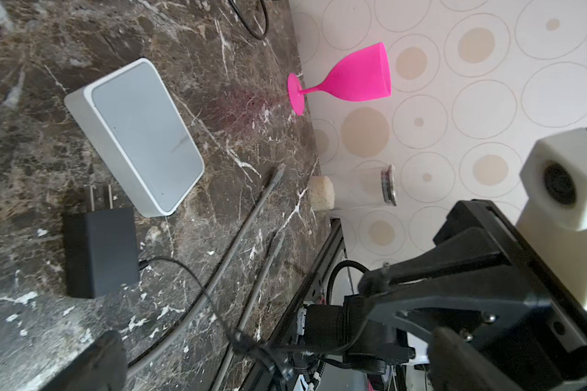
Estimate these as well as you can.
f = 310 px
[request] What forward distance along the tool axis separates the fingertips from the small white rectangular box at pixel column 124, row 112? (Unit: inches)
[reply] 6.0 inches
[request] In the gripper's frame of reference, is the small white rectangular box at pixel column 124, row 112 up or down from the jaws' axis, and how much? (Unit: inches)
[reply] up: 1.0 inches
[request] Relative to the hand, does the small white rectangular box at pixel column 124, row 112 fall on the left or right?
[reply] left
